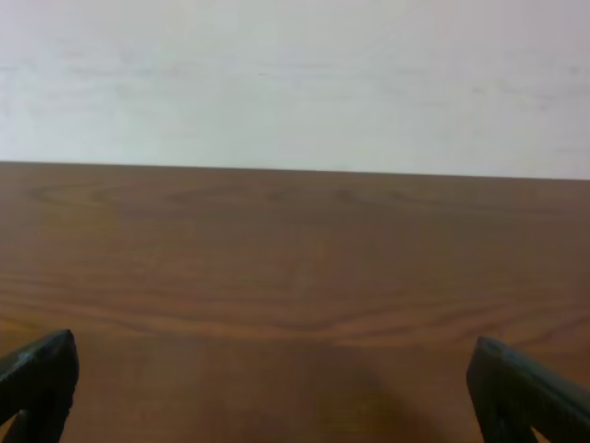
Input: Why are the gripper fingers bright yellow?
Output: They aren't; they're black.
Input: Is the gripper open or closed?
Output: The gripper is open.
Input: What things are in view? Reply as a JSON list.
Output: ["brown wood-grain surface", "white wall", "two black gripper fingers"]
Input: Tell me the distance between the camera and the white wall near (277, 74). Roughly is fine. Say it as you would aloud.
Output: Five hundred forty-three millimetres
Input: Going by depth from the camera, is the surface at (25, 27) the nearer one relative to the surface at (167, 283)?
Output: No
